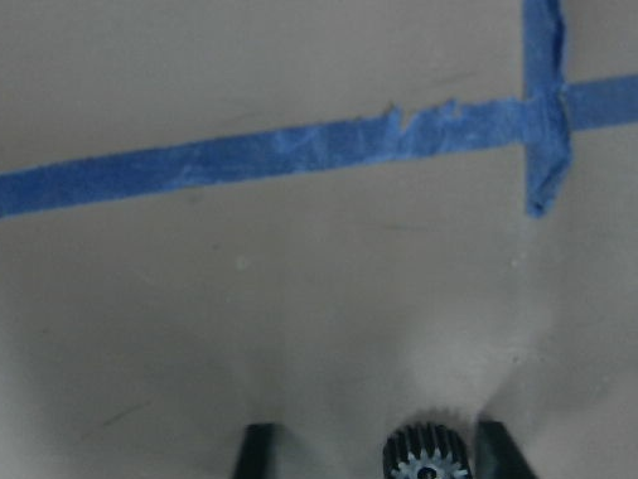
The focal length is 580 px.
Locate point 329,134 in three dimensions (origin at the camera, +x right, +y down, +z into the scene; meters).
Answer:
(0.002, -0.022, 0.124)

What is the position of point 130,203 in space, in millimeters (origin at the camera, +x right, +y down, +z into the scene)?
(-42, -8, 131)

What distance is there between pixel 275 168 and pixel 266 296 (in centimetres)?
3.1

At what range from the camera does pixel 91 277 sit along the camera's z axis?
0.138m

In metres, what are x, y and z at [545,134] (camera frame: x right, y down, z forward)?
(0.048, -0.022, 0.123)

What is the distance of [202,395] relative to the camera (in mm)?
150

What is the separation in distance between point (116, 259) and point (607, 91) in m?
0.113

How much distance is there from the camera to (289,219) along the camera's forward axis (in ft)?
0.431

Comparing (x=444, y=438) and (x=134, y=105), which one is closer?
(x=134, y=105)

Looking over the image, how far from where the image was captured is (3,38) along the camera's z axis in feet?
0.390

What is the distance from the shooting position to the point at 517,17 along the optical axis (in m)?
0.115

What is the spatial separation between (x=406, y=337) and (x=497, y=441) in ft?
0.107

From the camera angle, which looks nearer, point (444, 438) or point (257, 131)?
point (257, 131)

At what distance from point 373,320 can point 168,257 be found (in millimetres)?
51

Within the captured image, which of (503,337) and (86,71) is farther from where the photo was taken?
(503,337)

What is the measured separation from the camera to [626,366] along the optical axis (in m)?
0.143

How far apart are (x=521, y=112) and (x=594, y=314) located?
0.174 feet

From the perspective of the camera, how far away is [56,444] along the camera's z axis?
15.7cm

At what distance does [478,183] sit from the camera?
0.418 feet

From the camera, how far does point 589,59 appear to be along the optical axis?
0.117 m

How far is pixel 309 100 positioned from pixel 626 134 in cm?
6.7
